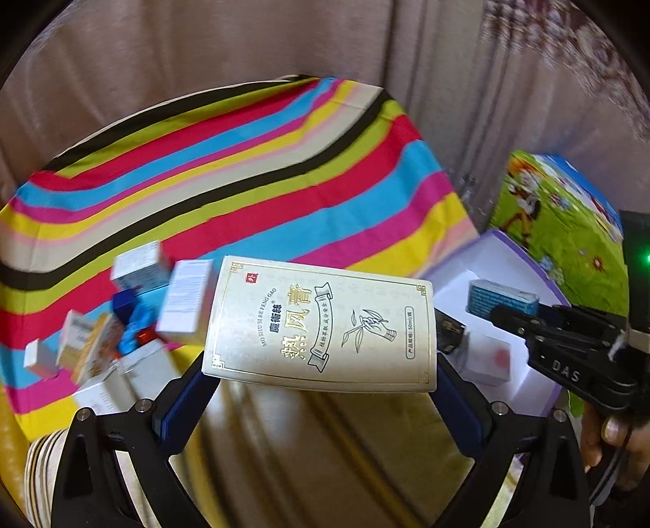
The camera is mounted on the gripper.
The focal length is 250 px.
### The point at (356, 403) or the point at (429, 92): which one is nearer the camera?
It looks like the point at (356, 403) is nearer.

### What distance is the point at (295, 480) from the camera at? Round it.
Estimated at 0.09 m.

### Identify the one closer to the camera: the point at (248, 145) or the point at (308, 314).
The point at (308, 314) is closer.

### 0.7 m — is the point at (343, 82) closer than that to the camera?
Yes

### What's the depth of the point at (307, 455) in this frame? Round it.
The depth is 0.11 m.

### what is distance between the point at (356, 403) and the point at (307, 455)
Round it.
Estimated: 0.04 m.

### Roughly how far is the point at (295, 480) from the point at (308, 314) in the actual scene? Round it.
That's roughly 0.09 m.

